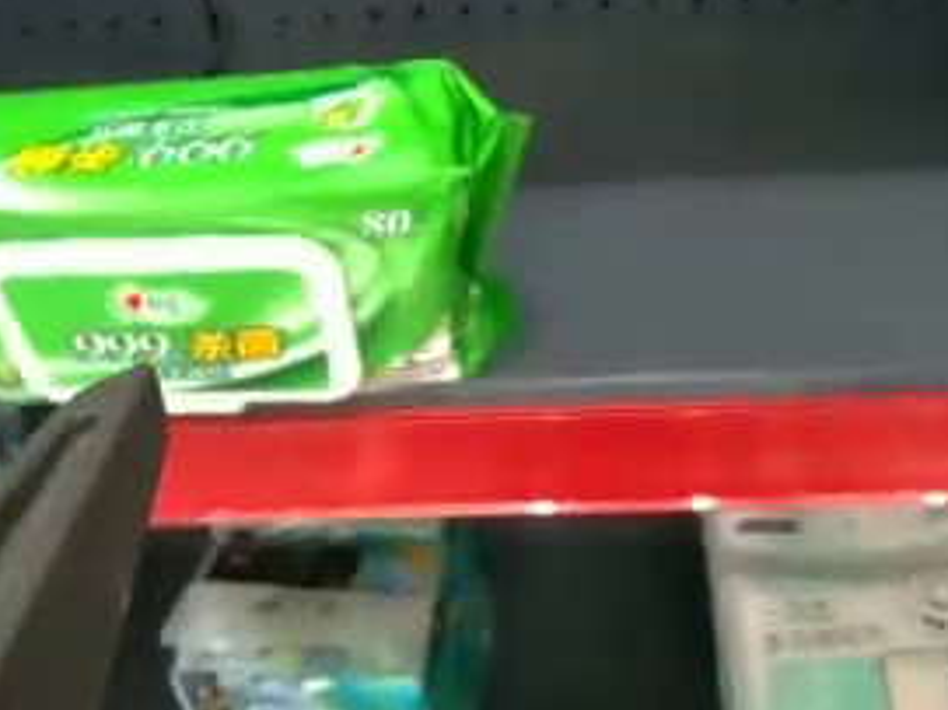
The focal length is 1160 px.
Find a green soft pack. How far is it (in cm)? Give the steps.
Position in the image: (225, 232)
Edge pixels: (166, 84), (191, 412)
Apparent size = √((191 - 166)² + (412 - 84)²) = 329 px
Real size ≈ 10.6 cm
Depth = focal length · real size / apparent size = 1160 · 10.6 / 329 = 37.4 cm
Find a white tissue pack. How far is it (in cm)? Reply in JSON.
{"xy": [862, 592], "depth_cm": 69.0}
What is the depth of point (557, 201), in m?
0.488
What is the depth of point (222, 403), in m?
0.393
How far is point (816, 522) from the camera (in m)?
0.722
